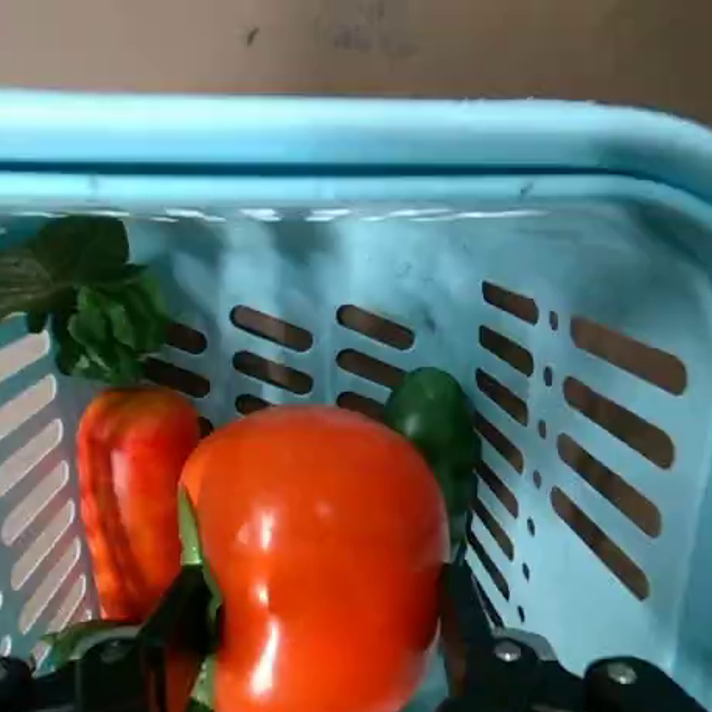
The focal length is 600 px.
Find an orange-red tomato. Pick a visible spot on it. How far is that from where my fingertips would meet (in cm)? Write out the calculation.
Where the fingertips would meet: at (328, 586), depth ≈ 15.6 cm
Orange-red tomato: at (313, 554), depth ≈ 13.1 cm
Forward = object depth - fingertip depth = 13.1 - 15.6 = -2.5 cm
Right of the fingertips ≈ -0.2 cm
Down from the fingertips ≈ -1.6 cm
Distance = √(forward² + right² + down²) = √((-2.5)² + (-0.2)² + (-1.6)²) = 3.0 cm
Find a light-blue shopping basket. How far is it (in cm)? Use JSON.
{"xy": [328, 142], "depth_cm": 7.7}
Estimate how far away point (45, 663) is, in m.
0.20
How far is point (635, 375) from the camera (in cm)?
13.5
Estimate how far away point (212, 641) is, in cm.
13.7
